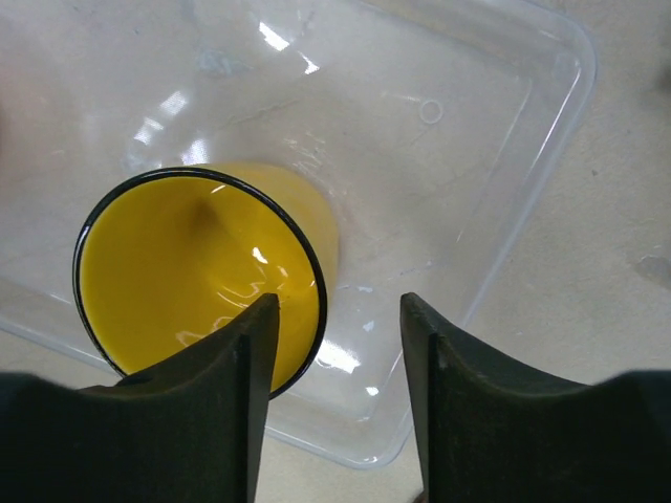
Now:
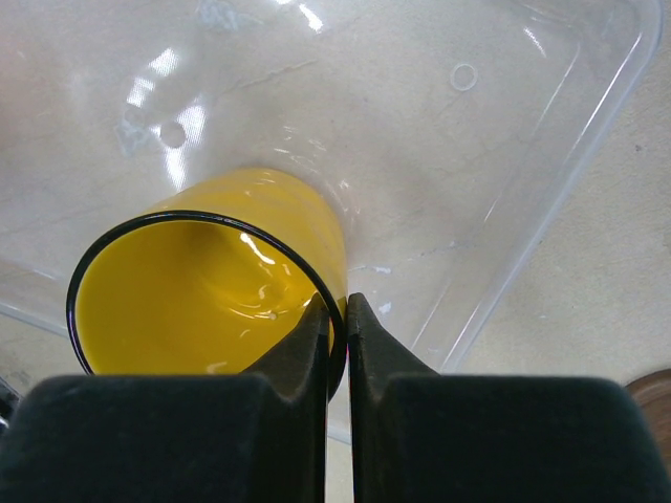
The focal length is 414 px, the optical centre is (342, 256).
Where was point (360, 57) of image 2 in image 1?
[338, 96]
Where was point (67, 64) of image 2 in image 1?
[82, 106]
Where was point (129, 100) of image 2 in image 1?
[134, 136]
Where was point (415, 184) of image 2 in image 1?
[392, 209]
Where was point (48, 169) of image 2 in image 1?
[60, 198]
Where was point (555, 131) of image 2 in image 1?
[517, 158]
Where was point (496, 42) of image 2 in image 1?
[458, 81]
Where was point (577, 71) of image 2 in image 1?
[532, 105]
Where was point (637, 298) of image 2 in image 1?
[608, 313]
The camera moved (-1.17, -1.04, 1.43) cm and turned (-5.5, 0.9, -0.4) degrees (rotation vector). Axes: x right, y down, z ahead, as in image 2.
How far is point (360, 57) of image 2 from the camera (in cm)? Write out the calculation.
Same point in image 1: (338, 96)
Lens distortion: small
Corrected for the turn = (338, 96) rotated by (5.5, -0.9, 0.4) degrees = (332, 48)
Shift in x = 332 - 360 = -28 px
Pixels from centre = 332 - 342 = -10 px
Depth = (focal length * move right - pixels from centre * move ahead) / shift = (414 * (-1.17) - (-10) * 1.43) / (-28) = (-484.38 - (-14.3)) / (-28) = -470.08 / (-28) = 16.8 cm
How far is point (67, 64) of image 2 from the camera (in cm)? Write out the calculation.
Same point in image 1: (82, 106)
Lens distortion: small
Corrected for the turn = (82, 106) rotated by (5.5, -0.9, 0.4) degrees = (63, 55)
Shift in y = 55 - 64 = -9 px, too small to triangulate
Depth by eye: about 18.5 cm
